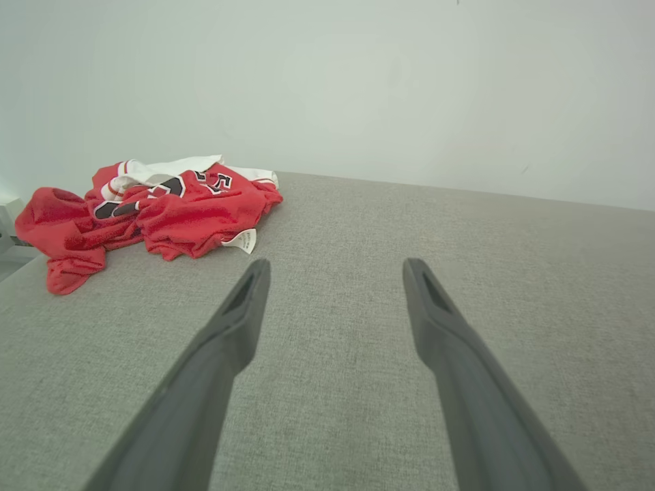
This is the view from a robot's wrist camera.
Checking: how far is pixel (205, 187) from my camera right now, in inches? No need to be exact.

Close to 13in.

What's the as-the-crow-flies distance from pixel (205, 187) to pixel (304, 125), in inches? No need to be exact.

14in or so.

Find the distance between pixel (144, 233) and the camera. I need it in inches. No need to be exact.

Around 12in.

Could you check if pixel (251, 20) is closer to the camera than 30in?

yep

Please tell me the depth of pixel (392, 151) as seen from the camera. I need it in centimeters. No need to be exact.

Around 63cm.

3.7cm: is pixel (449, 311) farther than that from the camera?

yep

